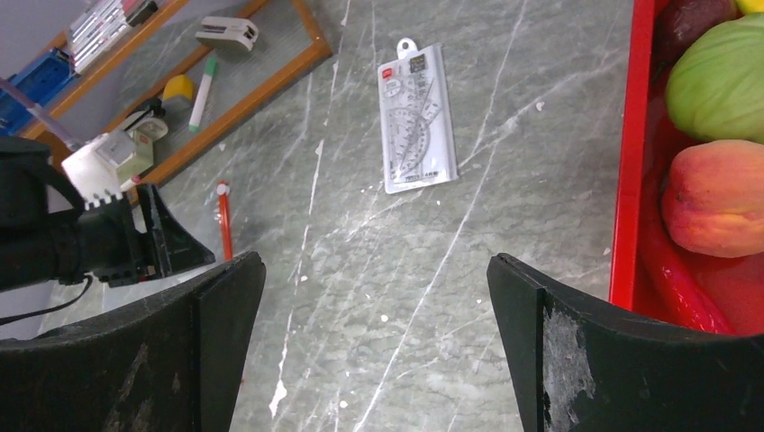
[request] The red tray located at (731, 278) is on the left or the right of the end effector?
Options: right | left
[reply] right
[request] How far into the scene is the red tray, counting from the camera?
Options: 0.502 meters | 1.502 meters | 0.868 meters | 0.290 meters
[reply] 0.290 meters
